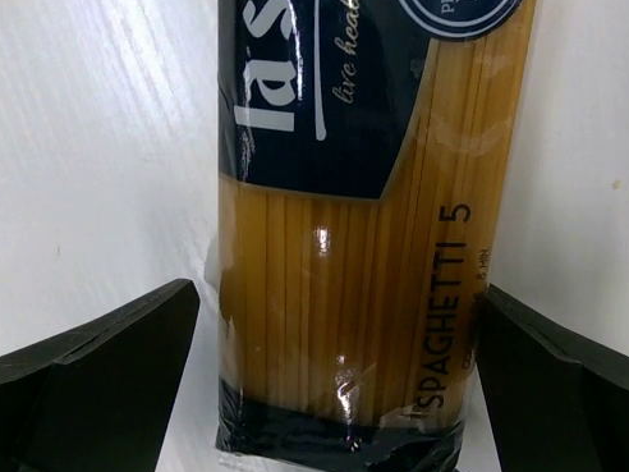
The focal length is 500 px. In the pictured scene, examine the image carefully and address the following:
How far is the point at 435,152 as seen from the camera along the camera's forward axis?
0.106 meters

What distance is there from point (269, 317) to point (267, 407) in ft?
0.088

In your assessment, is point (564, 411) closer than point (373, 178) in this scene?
Yes

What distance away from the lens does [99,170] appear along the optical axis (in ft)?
0.509

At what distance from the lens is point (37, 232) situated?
16.5cm

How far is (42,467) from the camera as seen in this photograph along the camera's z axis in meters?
0.081

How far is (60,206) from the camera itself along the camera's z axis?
0.161 m

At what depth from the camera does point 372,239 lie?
113mm

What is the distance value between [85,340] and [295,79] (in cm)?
6.7

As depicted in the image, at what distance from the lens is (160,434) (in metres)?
0.129

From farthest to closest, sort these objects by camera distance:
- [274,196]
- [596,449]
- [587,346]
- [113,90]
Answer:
1. [113,90]
2. [274,196]
3. [587,346]
4. [596,449]

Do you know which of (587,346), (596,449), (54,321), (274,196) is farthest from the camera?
(54,321)

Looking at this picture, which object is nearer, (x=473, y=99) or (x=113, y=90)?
(x=473, y=99)

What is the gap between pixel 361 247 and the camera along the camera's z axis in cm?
11.4

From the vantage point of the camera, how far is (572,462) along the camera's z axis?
0.079 meters

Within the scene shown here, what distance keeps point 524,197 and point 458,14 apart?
6.0cm

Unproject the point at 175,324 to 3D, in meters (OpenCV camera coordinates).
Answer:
(-0.037, 0.024, 0.138)

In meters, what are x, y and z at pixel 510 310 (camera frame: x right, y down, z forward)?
(0.046, 0.017, 0.115)

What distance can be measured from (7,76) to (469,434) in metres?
0.181

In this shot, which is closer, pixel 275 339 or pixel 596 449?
pixel 596 449

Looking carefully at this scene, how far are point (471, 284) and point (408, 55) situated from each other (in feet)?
0.178

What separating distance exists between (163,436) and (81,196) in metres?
0.077

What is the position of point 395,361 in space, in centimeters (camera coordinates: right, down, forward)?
(2.0, 3.1, 12.3)
